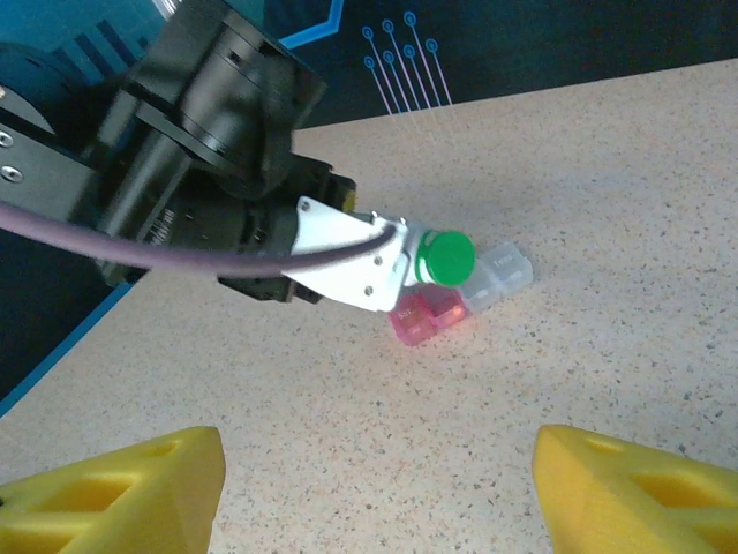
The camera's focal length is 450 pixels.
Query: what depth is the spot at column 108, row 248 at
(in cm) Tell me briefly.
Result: Maybe 13.8 cm.
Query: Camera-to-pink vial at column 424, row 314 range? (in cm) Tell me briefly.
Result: About 35.2 cm.
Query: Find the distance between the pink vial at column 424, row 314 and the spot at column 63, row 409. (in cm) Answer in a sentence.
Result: It comes to 46.7 cm.
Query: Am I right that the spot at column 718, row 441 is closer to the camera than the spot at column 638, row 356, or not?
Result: yes
